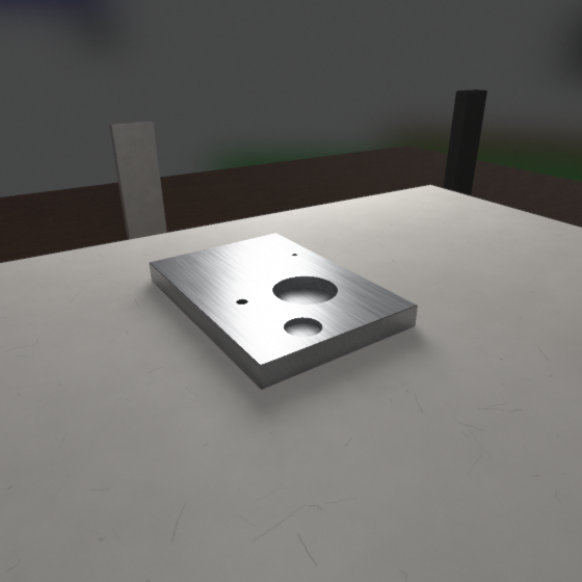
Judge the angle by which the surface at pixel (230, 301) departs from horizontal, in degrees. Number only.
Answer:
0
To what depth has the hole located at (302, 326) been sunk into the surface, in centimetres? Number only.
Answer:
0.6
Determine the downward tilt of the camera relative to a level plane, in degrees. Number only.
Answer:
26
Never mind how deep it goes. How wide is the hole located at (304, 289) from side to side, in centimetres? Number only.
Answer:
5.4
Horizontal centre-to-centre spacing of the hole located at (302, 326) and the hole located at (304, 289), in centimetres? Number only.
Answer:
6.1
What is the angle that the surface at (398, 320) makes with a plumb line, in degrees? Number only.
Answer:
0
